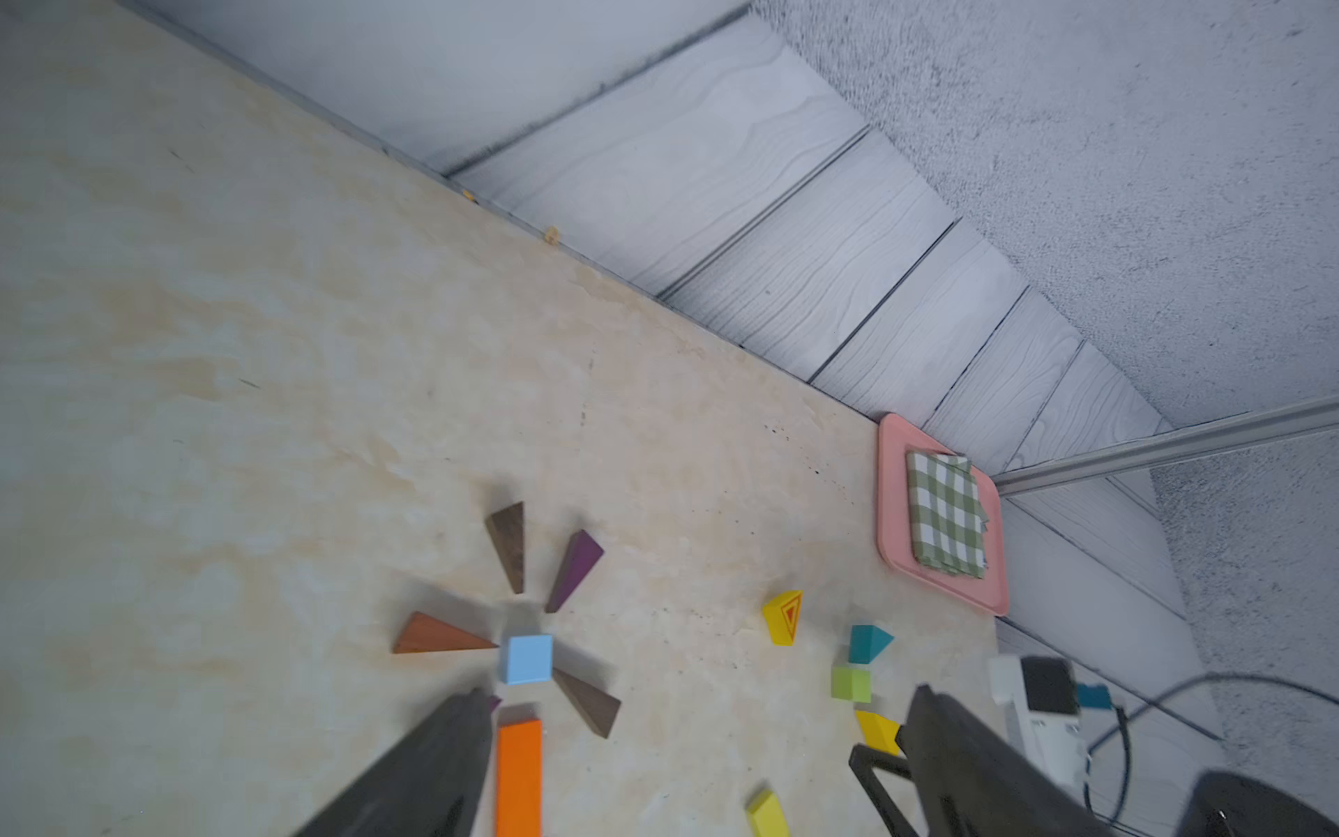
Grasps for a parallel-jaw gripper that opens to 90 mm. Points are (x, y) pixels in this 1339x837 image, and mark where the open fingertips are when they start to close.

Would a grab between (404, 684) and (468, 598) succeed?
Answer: Yes

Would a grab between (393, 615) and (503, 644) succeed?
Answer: No

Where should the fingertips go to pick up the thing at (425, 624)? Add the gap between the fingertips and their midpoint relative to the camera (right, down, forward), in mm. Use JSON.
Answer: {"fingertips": [[441, 665], [451, 603]], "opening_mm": 39, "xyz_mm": [-168, 124, 328]}

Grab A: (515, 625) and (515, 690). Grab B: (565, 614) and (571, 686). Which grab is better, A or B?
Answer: A

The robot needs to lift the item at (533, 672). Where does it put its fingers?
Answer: [[480, 644], [559, 669]]

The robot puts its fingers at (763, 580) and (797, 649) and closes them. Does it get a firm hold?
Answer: Yes

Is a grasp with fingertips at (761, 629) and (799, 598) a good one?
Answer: Yes

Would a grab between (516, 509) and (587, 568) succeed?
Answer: No

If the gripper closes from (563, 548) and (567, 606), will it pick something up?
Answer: No

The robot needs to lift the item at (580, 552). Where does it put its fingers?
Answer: [[545, 550], [587, 590]]

